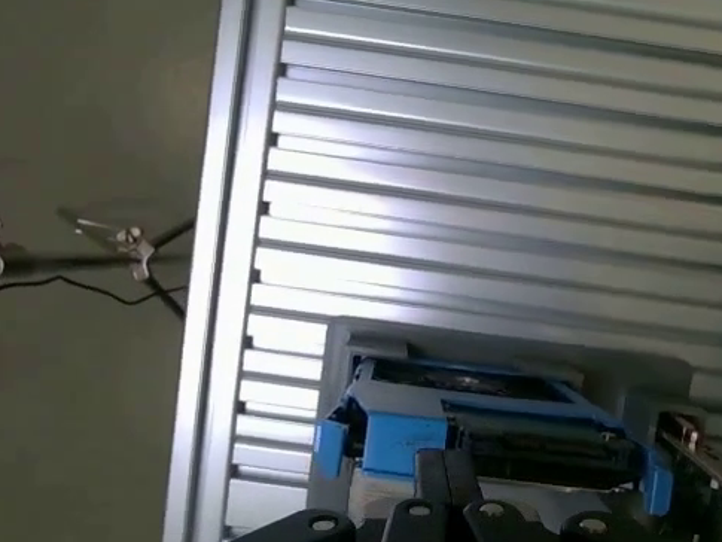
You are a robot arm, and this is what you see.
dist the spot at pixel (72, 514) to the floor at (55, 431)? Report lengths in m. Answer: 0.19
Of the floor at (55, 431) and the spot at pixel (672, 326), which lies nearer to the camera? Answer: spot at pixel (672, 326)
Checking: how far is the spot at pixel (67, 419) from my camera right now? Report lengths in m. Answer: 1.28
What's the depth to the spot at pixel (23, 113)? Report lengths in m. Answer: 1.30
The spot at pixel (72, 514) and the spot at pixel (244, 295): which one is nearer to the camera? Answer: spot at pixel (244, 295)
quick check: the spot at pixel (404, 21) or the spot at pixel (160, 323) closer to cam? Answer: spot at pixel (404, 21)
Between the spot at pixel (23, 113) and the spot at pixel (404, 21), how far is it? Report lengths in m. Answer: 1.22
